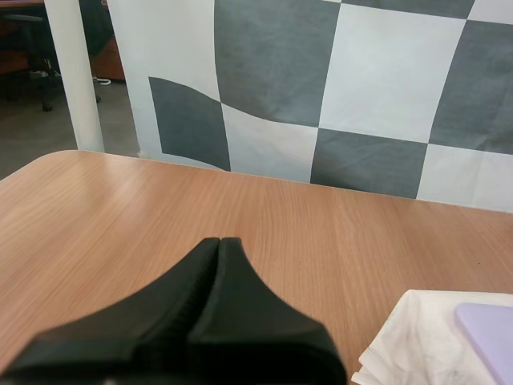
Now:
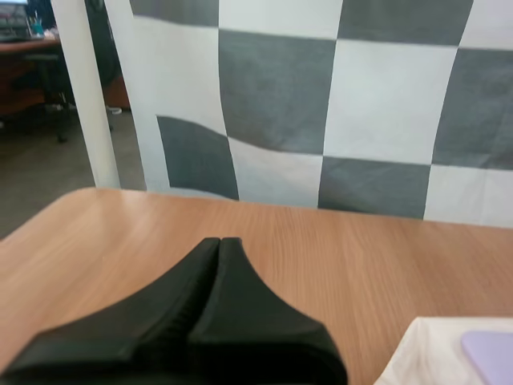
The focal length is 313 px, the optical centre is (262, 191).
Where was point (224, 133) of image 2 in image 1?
[217, 98]
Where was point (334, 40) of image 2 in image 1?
[338, 4]
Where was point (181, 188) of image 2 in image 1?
[172, 154]
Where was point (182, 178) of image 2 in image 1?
[173, 144]
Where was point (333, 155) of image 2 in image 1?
[328, 127]
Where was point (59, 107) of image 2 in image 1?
[44, 74]
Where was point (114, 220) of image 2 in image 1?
[96, 184]
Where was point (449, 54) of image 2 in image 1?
[456, 26]
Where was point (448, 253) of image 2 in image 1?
[439, 232]
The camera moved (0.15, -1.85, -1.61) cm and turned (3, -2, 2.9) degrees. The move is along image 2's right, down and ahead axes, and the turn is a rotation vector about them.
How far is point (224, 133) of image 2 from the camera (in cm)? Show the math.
Same point in image 1: (217, 98)
Lens distortion: small
With the camera's turn undone = (217, 98) rotated by (-3, 2, -2.9) degrees = (224, 118)
Shift in y = 118 - 133 = -15 px
Pixels from centre = 118 - 191 = -73 px
Depth = (focal length * move down - pixels from centre * move ahead) / shift = (313 * (-1.85) - (-73) * (-1.61)) / (-15) = (-579.05 - 117.53) / (-15) = -696.58 / (-15) = 46.4 cm
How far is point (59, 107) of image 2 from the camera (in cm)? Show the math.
Same point in image 1: (44, 74)
Lens distortion: small
With the camera's turn undone = (44, 74) rotated by (-3, 2, -2.9) degrees = (58, 105)
Shift in y = 105 - 107 = -2 px, too small to triangulate
Depth by eye: about 241.7 cm
